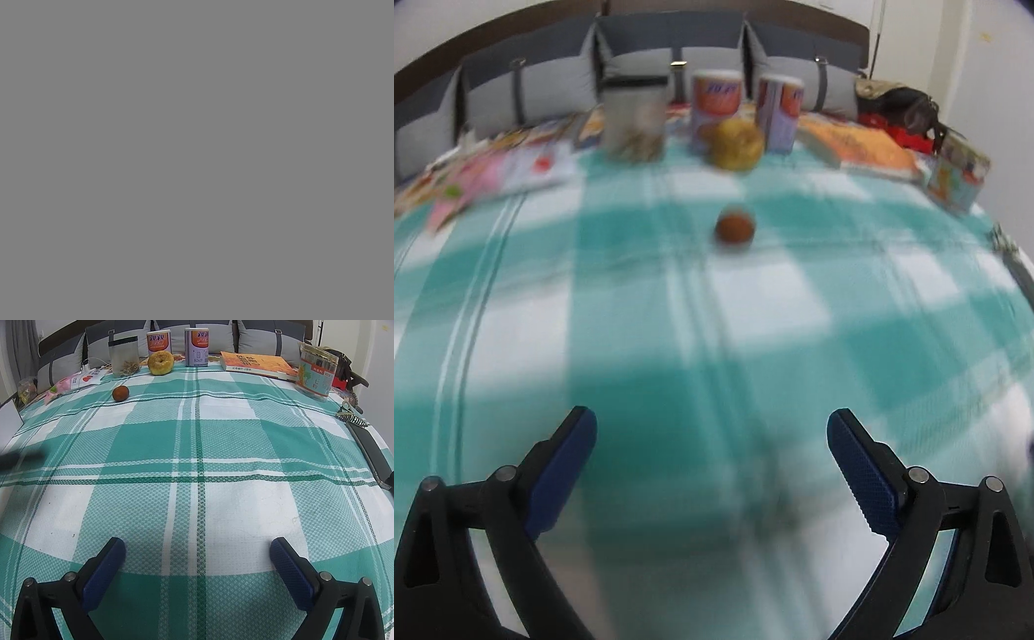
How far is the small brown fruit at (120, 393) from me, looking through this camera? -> approximately 25.8 centimetres
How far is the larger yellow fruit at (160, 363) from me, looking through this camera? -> approximately 33.7 centimetres
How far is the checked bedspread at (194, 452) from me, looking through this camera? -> approximately 16.9 centimetres
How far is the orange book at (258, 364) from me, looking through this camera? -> approximately 37.5 centimetres
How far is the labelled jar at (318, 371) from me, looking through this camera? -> approximately 25.4 centimetres
